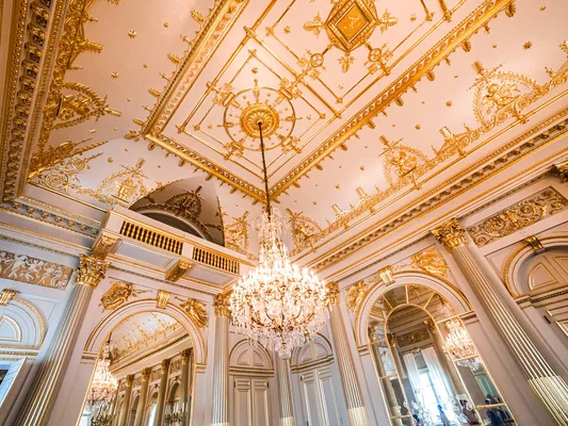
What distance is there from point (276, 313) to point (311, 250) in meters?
4.26

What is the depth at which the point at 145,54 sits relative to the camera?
186 inches

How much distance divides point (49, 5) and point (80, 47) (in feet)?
5.36

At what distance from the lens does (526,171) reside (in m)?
5.21

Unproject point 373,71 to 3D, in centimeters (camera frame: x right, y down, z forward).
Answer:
(183, -291, 559)

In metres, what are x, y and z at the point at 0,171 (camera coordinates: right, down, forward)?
(-4.59, -0.66, 4.16)

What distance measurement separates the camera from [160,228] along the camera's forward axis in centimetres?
620

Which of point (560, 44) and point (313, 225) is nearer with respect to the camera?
point (560, 44)

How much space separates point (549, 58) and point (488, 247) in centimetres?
355

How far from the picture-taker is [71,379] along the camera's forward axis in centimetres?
464

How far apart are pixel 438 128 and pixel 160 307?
771cm

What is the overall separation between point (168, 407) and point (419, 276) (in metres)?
9.14

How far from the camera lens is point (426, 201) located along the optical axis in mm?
6070

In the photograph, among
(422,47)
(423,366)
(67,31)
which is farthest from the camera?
(423,366)

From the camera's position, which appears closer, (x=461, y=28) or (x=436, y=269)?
(x=461, y=28)

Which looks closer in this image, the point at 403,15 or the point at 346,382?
the point at 403,15

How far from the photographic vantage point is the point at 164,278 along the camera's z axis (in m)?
6.77

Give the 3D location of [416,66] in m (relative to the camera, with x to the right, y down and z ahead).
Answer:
(2.65, -2.95, 5.48)

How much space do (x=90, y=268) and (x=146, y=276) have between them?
50.9 inches

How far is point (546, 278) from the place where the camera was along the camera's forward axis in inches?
187

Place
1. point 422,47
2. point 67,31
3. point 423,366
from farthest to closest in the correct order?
point 423,366
point 422,47
point 67,31

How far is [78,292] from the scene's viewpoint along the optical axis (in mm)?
5146

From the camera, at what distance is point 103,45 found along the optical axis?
4.38 metres
